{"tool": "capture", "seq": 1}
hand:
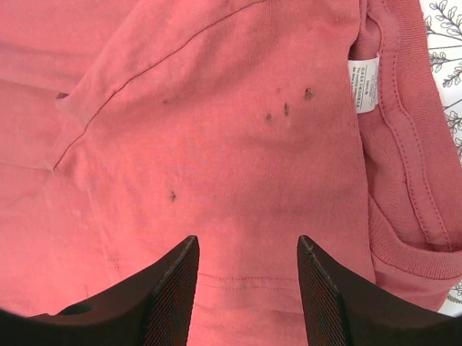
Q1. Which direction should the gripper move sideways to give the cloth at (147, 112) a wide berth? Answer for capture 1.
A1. right

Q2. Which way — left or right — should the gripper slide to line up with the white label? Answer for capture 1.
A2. right

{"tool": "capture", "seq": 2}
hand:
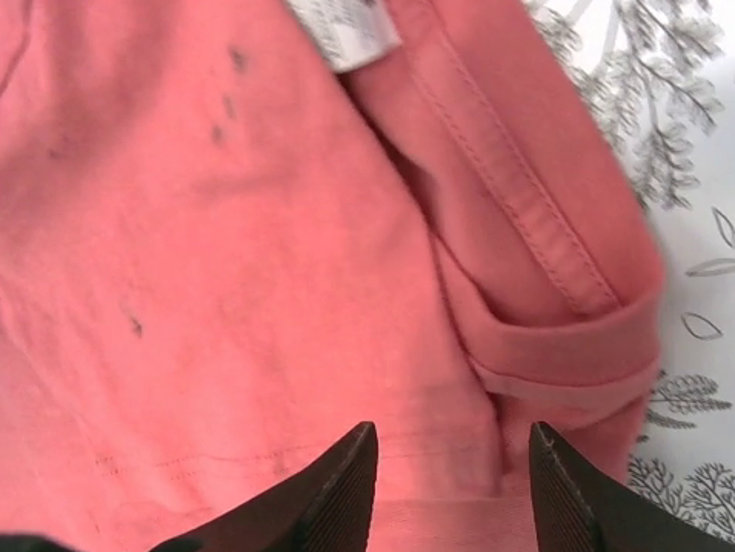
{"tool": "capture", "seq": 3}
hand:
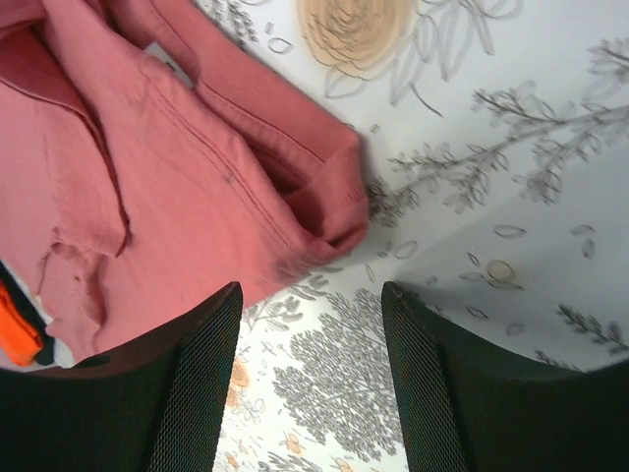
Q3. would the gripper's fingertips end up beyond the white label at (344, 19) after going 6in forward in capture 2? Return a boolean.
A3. true

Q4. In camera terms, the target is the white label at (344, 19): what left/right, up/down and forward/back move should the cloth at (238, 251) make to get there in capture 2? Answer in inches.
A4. 1.5 to the right, 1.7 up and 1.8 back

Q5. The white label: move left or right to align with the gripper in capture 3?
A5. right

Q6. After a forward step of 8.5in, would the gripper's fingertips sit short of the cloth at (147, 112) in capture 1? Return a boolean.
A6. false

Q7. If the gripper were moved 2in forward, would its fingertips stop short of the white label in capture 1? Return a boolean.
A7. true

